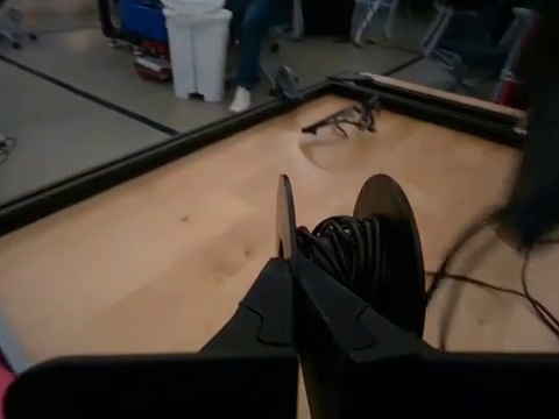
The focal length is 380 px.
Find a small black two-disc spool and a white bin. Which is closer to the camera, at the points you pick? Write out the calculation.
Small black two-disc spool: pixel (361, 246), depth ~ 13.9 cm
White bin: pixel (198, 30), depth ~ 246.2 cm
Comparison: 13.9 < 246.2
Answer: small black two-disc spool
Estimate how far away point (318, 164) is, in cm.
43.9
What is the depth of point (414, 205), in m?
0.38
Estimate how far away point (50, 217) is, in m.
0.33
